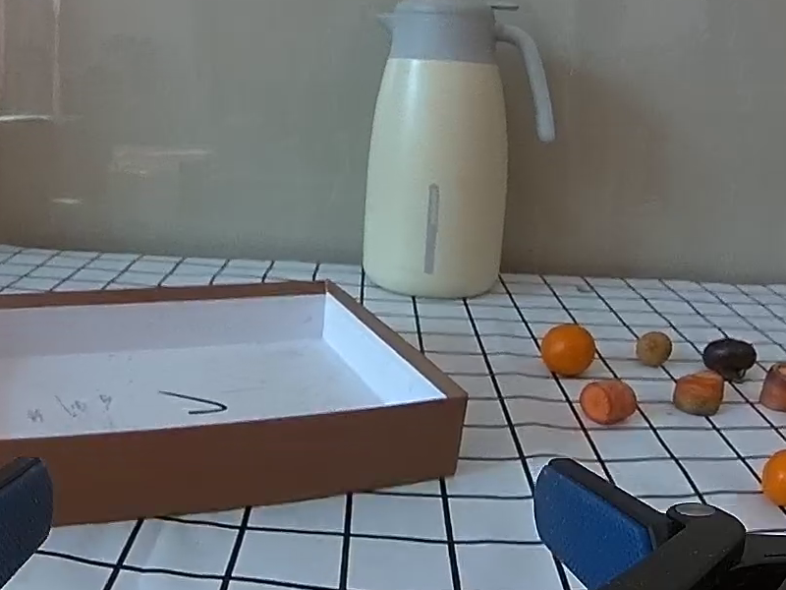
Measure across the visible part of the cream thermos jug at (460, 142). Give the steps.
True size ≈ 27.4 cm
Edge pixels: (449, 297), (471, 2)
Size in pixels = sqrt((471 - 449)^2 + (297 - 2)^2) = 296 px
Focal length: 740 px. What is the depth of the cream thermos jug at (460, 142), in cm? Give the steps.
Depth = focal length * true size / size in pixels = 740 * 27.4 / 296 = 68.5 cm
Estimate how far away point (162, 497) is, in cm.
32.9
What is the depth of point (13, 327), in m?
0.494
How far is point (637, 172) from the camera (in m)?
0.756
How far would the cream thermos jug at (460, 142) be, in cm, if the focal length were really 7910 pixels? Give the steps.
Depth = focal length * true size / size in pixels = 7910 * 27.4 / 296 = 732.2 cm
